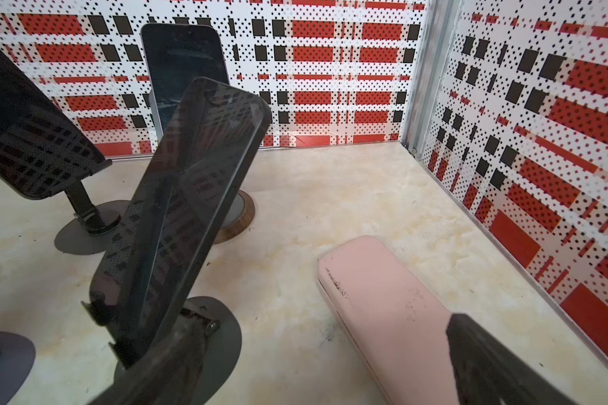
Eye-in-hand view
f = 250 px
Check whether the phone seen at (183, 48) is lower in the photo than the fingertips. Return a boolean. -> False
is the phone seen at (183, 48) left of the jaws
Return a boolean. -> True
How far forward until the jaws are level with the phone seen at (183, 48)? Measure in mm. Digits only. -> 228
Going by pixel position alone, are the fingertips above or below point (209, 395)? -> Above
